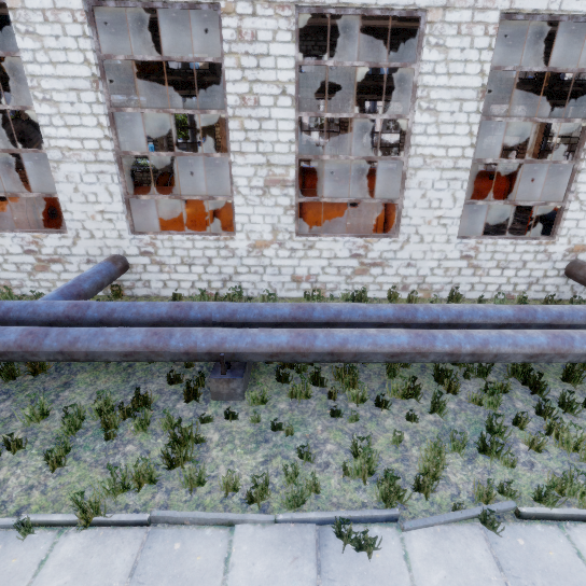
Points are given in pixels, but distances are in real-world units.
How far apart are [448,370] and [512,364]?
135cm

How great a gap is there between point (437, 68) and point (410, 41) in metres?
19.3

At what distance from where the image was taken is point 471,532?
13.2ft

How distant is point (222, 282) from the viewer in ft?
33.1

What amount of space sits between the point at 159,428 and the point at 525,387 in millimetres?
6645

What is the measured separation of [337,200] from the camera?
9.20m

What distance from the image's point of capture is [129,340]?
5804 mm

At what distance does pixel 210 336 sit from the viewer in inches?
229

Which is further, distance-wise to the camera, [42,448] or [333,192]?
[333,192]

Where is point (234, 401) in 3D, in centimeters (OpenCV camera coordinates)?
(-103, 192, 620)

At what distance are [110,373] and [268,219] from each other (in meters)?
5.17

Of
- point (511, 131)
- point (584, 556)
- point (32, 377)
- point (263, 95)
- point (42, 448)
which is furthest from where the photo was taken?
point (511, 131)

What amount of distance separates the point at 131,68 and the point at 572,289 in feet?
88.6

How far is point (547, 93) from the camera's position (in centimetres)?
2254

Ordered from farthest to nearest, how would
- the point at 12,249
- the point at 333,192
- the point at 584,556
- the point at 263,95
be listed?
the point at 333,192 > the point at 12,249 > the point at 263,95 > the point at 584,556

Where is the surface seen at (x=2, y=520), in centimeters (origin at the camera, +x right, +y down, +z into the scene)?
(-336, 265, 421)

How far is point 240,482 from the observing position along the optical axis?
15.6 feet

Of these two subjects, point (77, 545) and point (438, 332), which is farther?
point (438, 332)

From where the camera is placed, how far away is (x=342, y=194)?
12.3m

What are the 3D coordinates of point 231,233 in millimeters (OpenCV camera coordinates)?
(-1687, -1656, 9642)

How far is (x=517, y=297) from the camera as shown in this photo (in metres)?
9.72

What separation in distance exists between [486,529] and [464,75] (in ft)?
29.2

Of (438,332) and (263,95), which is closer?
(438,332)
